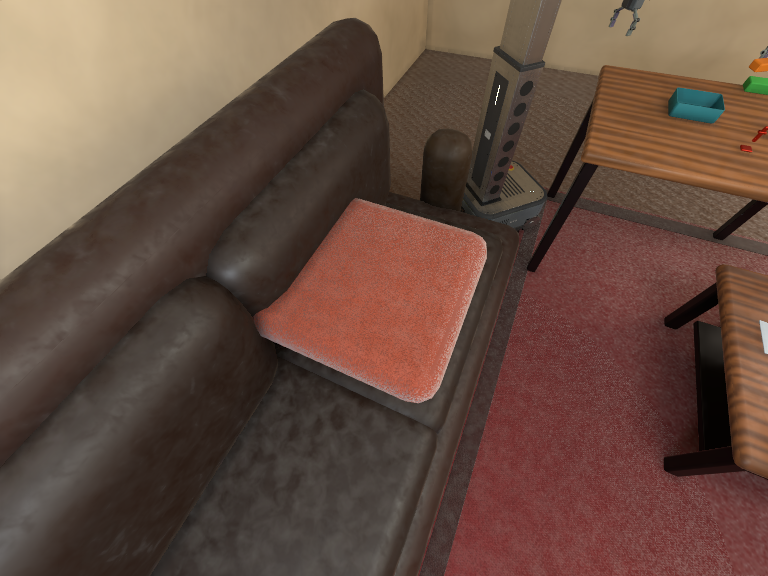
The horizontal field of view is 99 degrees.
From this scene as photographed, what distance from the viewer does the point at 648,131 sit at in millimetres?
1275

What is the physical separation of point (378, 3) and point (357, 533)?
10.187 feet

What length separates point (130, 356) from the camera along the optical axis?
1.958 ft

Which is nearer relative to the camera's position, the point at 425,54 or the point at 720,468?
the point at 720,468

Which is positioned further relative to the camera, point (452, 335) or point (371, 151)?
point (371, 151)

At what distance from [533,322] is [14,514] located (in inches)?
70.39

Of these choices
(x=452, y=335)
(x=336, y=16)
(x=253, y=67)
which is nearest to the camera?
(x=452, y=335)

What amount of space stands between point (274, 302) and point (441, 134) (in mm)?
1024

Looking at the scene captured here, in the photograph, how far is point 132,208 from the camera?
62.5 cm

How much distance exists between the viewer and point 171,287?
66.9cm

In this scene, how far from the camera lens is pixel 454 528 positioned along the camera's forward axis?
4.040 feet

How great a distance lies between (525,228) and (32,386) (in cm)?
213.5

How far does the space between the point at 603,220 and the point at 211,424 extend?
7.578 feet

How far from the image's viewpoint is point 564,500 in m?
1.271

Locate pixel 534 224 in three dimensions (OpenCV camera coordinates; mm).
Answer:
(927, -391, 2019)

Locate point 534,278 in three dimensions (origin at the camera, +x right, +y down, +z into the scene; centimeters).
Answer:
(84.1, -5.3, 183.2)

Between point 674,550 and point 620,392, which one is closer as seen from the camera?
point 674,550

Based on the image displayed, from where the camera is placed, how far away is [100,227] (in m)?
0.596

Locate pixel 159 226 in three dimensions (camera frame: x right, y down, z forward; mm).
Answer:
(-436, -119, 636)

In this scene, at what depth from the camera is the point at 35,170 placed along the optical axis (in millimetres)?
989

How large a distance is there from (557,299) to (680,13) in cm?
269.2

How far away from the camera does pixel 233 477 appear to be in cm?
93.1

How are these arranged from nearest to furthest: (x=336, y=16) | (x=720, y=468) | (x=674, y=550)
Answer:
(x=720, y=468) < (x=674, y=550) < (x=336, y=16)
